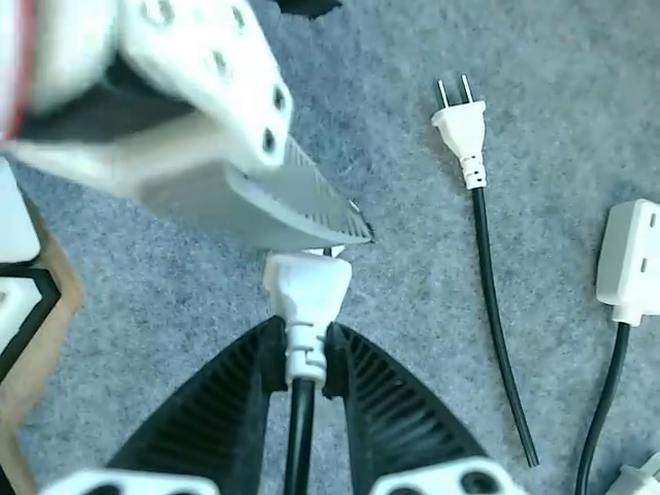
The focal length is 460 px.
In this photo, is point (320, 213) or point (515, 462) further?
point (515, 462)

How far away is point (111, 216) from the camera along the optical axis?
0.647 ft

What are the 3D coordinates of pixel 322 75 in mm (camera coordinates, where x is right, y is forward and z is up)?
(-9, 220, 82)

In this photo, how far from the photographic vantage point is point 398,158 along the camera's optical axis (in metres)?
0.22

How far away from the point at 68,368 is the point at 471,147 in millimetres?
198

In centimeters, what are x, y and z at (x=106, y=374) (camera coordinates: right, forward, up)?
(-9.6, 19.1, -5.2)

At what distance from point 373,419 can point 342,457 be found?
0.418ft

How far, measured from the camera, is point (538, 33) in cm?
24.0

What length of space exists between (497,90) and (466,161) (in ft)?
0.14

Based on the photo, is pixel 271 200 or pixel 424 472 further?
pixel 271 200

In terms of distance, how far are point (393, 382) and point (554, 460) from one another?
15.9 centimetres

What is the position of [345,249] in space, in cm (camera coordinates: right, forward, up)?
(0.2, 21.4, 0.0)

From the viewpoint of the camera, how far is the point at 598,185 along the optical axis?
0.770 feet

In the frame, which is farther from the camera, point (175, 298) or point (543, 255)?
point (543, 255)

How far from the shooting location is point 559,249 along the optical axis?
9.00 inches

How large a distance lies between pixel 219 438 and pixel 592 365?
0.20 meters

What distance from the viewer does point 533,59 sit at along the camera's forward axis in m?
0.24

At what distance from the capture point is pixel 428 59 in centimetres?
22.9

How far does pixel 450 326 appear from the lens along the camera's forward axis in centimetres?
21.9

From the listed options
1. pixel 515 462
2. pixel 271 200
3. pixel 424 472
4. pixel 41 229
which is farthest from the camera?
pixel 515 462

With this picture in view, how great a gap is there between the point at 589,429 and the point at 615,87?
173 mm

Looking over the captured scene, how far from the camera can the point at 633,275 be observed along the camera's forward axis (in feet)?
0.71

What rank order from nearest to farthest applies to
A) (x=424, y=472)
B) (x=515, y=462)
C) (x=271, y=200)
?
(x=424, y=472)
(x=271, y=200)
(x=515, y=462)
